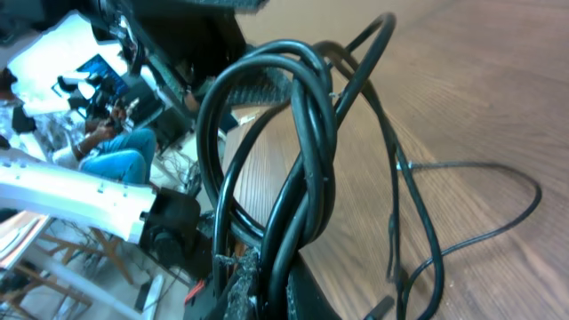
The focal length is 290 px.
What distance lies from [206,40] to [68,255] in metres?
3.120

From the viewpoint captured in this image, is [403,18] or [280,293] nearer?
[280,293]

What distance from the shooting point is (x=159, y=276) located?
1916 millimetres

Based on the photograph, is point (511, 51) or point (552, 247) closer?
point (552, 247)

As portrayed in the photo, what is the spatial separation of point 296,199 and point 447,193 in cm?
36.8

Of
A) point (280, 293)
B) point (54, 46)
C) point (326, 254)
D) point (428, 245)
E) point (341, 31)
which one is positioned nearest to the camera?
point (280, 293)

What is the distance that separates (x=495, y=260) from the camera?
0.296 m

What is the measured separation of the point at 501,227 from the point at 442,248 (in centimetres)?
6.6

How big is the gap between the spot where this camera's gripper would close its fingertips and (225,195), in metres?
0.032

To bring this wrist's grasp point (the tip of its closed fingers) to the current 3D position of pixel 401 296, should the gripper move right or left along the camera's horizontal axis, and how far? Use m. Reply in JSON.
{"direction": "right", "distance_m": 0.131}

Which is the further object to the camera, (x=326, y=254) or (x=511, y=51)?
(x=511, y=51)

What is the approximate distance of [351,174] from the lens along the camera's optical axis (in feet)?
1.649

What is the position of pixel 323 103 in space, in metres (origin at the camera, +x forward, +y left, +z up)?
(0.086, -0.012, 0.016)

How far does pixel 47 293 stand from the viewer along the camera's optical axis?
2.507 meters

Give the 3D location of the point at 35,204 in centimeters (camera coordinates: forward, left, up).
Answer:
(35.5, 30.6, -5.6)

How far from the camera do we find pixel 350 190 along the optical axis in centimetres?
47.3

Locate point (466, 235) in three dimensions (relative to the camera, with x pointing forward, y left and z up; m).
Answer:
(0.329, -0.211, -0.088)

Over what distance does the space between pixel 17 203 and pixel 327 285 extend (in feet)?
1.306

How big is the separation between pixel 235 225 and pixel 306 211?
33mm

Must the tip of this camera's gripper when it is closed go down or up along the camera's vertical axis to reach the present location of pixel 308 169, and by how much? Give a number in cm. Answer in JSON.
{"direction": "up", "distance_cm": 3.2}

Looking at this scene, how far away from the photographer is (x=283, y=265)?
8.0 centimetres

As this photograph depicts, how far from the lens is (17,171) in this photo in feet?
1.130

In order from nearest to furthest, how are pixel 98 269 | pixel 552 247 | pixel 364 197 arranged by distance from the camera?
pixel 552 247, pixel 364 197, pixel 98 269

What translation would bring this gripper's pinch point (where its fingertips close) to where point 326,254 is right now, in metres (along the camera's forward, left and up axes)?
(0.310, -0.062, -0.100)

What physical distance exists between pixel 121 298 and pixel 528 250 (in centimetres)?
229.9

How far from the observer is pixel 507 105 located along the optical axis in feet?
1.447

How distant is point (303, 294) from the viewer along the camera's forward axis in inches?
2.53
